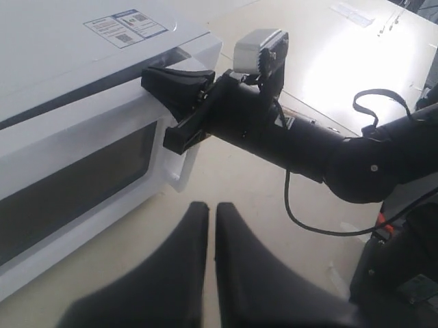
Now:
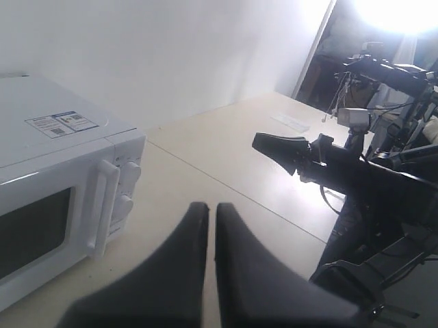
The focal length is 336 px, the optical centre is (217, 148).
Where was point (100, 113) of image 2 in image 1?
[166, 12]
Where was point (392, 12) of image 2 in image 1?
out of view
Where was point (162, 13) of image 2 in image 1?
out of view
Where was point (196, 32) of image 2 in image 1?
out of view
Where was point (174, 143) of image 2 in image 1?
[227, 43]
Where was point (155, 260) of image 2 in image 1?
on the gripper
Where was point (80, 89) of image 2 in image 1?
out of view
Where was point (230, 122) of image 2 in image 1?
[285, 15]
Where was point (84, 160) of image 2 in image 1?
hidden
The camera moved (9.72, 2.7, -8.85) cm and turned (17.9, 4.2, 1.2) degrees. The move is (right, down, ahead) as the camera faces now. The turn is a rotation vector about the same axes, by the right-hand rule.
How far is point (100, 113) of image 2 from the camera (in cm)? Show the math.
In image 1: (166, 12)
Lens distortion: small
Without the rotation = (166, 12) rotated by (-17.9, -4.2, -1.2) degrees = (143, 124)
Disparity in x = 143 - 100 = 43 px
Pixels from centre = 143 - 217 = -74 px
Depth = (focal length * move right - pixels from centre * move ahead) / disparity = (336 * 9.72 - (-74) * (-8.85)) / 43 = (3265.92 - 654.9) / 43 = 2611.02 / 43 = 60.7 cm
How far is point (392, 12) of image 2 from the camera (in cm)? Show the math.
In image 1: out of view, so can't triangulate
Depth by eye: about 214.6 cm
